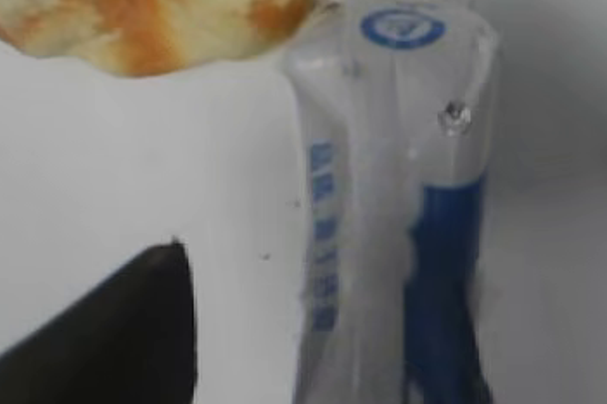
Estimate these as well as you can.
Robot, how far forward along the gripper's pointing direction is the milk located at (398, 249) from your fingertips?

Approx. 0.014 metres.

